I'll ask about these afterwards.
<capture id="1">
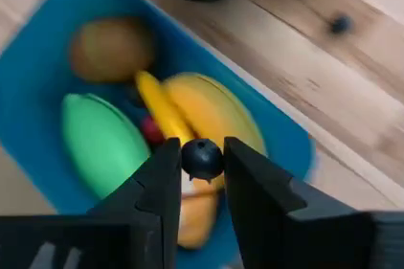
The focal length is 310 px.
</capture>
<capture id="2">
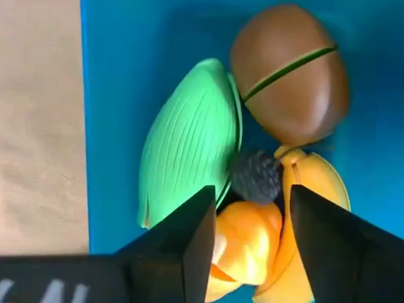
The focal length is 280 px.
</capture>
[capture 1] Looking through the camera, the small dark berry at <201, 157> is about 9.9 cm away.
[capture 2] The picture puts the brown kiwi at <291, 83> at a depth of 12.0 cm.
